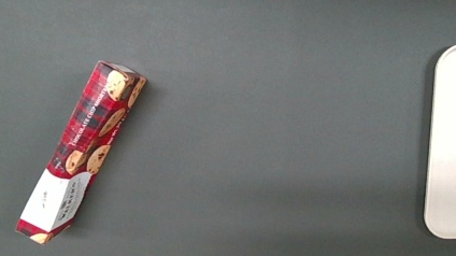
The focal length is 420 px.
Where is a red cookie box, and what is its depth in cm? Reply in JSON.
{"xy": [114, 87], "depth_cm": 44.8}
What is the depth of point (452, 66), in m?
0.525
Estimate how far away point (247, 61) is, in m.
0.521
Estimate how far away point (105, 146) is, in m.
0.504
